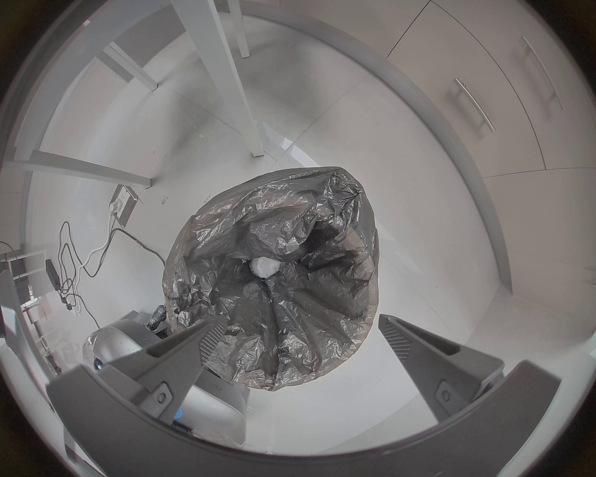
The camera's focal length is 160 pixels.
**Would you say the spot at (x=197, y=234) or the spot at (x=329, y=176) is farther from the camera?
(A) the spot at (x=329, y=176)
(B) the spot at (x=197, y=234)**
A

